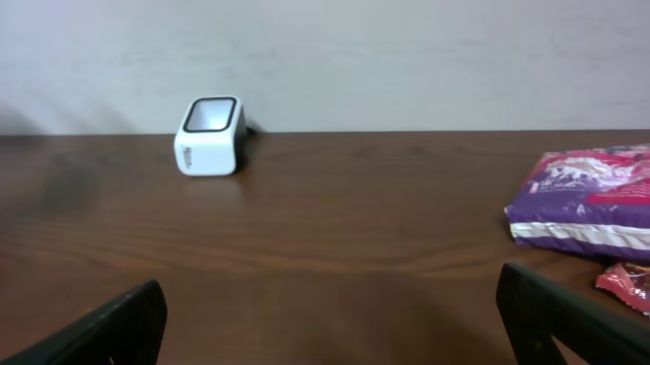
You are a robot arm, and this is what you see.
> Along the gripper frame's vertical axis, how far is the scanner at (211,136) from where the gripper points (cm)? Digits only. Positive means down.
6.4
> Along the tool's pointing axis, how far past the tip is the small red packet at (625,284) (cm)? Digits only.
14.3
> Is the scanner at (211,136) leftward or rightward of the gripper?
left
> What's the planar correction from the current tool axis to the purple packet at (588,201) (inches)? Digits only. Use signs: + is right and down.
(9.0, 2.4)
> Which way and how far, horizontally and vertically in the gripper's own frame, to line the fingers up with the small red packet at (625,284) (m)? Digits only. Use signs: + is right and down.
(0.252, 0.121)
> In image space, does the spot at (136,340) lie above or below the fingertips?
below
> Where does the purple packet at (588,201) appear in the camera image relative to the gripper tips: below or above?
above
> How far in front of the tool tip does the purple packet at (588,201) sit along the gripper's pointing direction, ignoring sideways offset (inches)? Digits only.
7.0
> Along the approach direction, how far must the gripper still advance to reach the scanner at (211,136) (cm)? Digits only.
37.7
